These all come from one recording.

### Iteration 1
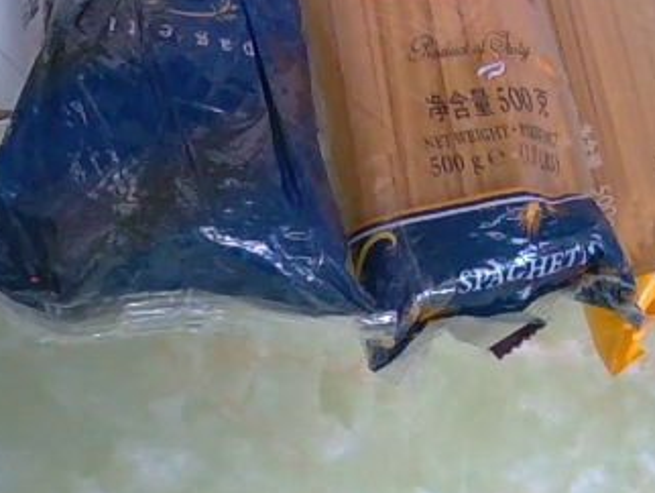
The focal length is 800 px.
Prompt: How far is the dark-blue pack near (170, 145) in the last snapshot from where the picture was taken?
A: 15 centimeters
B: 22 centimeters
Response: A


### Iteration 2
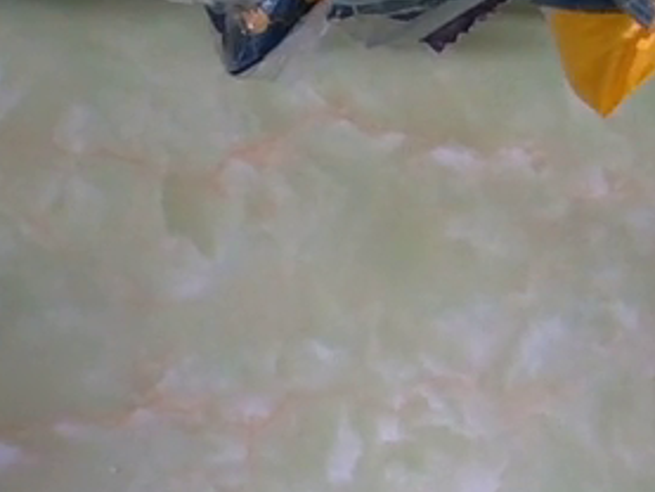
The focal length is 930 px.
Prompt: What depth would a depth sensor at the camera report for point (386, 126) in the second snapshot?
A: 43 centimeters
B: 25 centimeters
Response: B

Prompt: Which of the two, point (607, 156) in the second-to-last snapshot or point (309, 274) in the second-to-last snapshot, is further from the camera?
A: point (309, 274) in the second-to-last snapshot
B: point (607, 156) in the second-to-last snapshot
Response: B

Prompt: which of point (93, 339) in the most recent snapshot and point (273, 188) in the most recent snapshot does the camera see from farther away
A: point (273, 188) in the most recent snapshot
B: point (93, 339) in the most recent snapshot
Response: A

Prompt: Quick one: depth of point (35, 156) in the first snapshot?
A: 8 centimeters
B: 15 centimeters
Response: B

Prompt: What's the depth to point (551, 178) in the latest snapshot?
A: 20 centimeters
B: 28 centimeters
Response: B

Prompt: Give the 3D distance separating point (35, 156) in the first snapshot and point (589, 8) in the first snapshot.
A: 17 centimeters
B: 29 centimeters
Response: A

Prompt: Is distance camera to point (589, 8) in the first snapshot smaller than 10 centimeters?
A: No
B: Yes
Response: A

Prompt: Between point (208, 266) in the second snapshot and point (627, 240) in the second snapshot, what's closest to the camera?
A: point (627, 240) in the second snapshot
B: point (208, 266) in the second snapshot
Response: B

